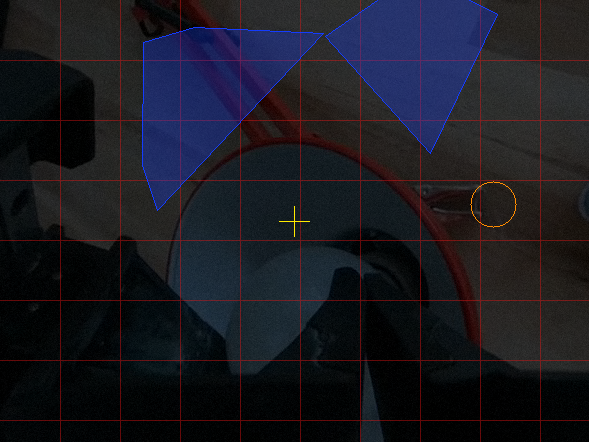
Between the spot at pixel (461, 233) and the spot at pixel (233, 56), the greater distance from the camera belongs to the spot at pixel (233, 56).
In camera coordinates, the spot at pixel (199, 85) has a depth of 32 centimetres.
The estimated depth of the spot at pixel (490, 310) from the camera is 21 centimetres.
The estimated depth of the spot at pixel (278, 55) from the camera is 28 centimetres.
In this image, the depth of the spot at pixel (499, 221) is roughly 21 centimetres.
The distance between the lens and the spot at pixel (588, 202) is 17 centimetres.
